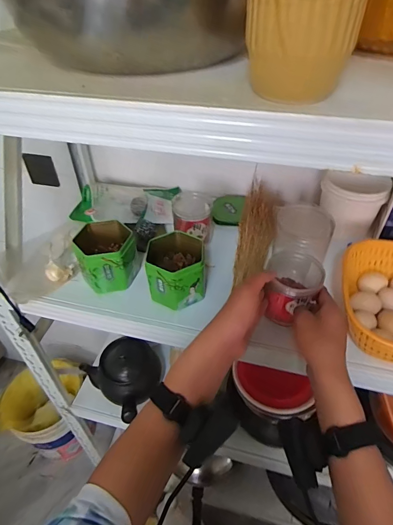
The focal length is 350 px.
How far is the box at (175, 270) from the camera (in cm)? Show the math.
Edge pixels: (175, 231), (175, 310)
True size: about 13.8 cm
Size in pixels = 310 - 231 = 79 px
Depth = focal length * true size / size in pixels = 350 * 13.8 / 79 = 61.1 cm
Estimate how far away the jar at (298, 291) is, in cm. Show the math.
Edge pixels: (287, 250), (287, 326)
True size: about 11.8 cm
Size in pixels = 326 - 250 = 76 px
Depth = focal length * true size / size in pixels = 350 * 11.8 / 76 = 54.3 cm
